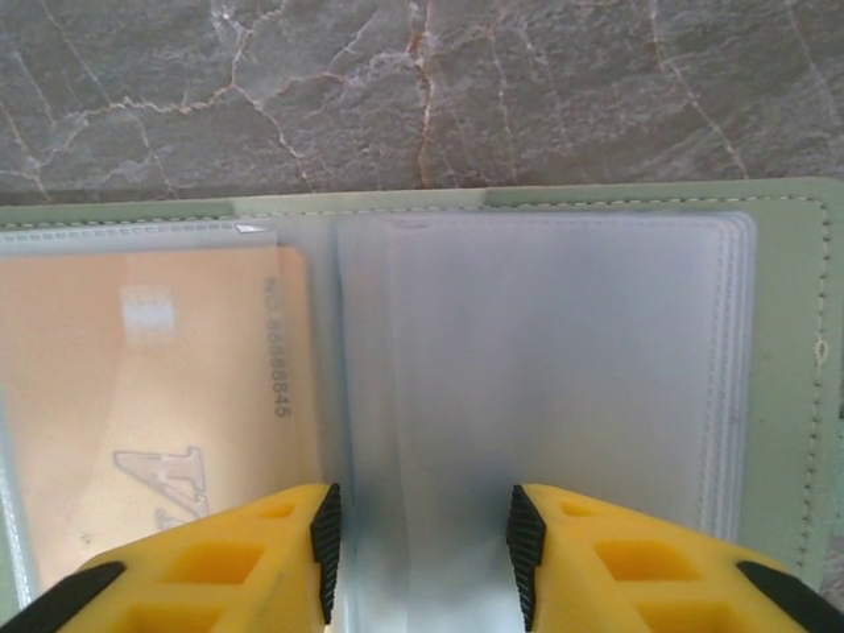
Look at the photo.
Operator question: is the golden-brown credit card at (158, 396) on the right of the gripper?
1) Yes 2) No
2
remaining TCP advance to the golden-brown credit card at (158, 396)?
0.6 cm
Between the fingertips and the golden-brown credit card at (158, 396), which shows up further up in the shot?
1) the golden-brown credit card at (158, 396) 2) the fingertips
1
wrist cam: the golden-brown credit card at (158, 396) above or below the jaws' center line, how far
Up: 1.9 cm
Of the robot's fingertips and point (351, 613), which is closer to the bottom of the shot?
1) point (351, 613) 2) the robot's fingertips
1
